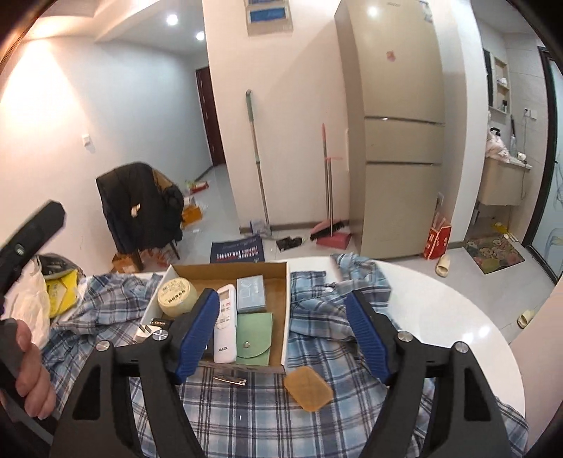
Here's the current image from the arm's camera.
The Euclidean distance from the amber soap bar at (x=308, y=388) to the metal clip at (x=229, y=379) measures 10.9 cm.
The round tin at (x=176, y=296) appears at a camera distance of 31.9 cm.
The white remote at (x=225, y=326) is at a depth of 29.7 cm.
